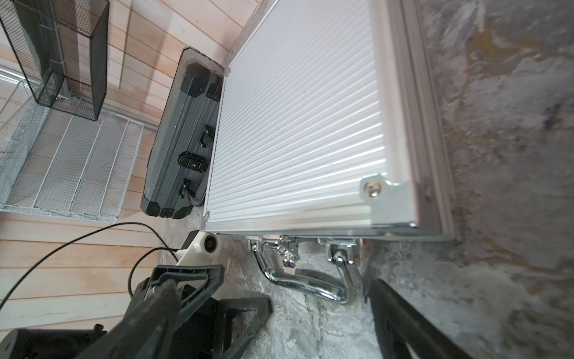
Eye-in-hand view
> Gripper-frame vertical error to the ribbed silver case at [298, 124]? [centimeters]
up 5.8
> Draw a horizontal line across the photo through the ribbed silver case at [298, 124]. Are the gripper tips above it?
no
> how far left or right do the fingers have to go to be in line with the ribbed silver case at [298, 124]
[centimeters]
right 1.4
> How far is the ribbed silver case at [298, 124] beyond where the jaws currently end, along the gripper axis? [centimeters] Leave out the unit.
7.0
